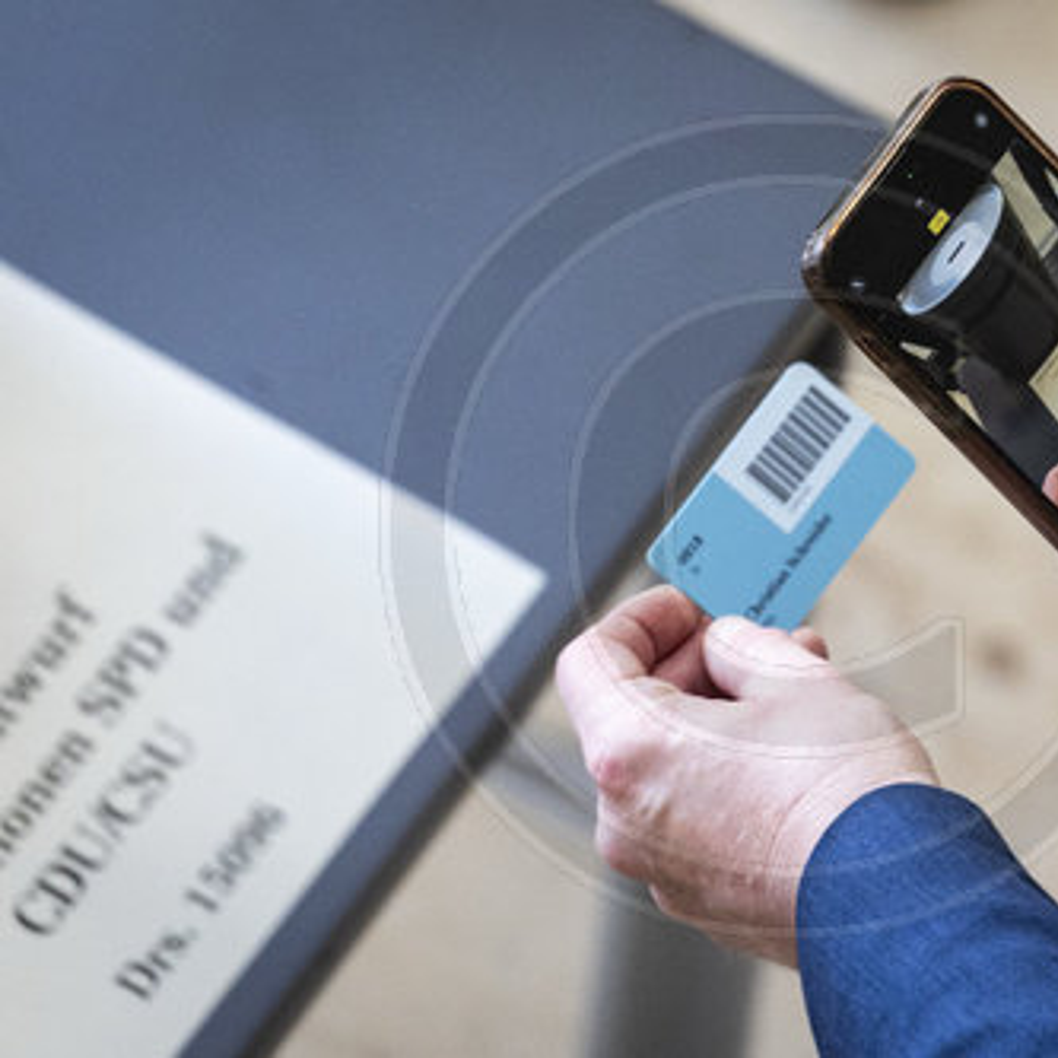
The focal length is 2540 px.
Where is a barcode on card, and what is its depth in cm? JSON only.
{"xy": [792, 446], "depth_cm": 71.0}
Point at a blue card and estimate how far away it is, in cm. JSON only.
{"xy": [783, 503], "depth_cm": 70.7}
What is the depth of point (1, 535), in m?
0.703
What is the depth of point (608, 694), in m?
0.692
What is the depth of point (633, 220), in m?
0.742
